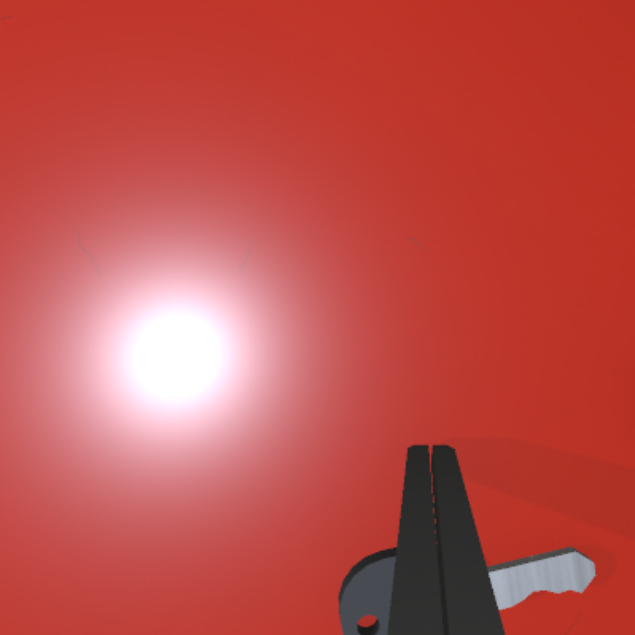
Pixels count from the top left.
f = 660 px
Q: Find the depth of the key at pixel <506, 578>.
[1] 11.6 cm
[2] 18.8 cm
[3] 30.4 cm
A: 1
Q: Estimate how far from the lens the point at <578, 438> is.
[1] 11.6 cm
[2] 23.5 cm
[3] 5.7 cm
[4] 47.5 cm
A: 1
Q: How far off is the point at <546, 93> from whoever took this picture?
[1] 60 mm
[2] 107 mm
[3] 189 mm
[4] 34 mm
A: 2
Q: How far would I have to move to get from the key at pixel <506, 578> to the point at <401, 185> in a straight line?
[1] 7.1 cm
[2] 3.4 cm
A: 1
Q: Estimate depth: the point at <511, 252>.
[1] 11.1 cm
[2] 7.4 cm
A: 1
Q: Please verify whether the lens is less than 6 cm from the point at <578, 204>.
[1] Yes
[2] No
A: 2
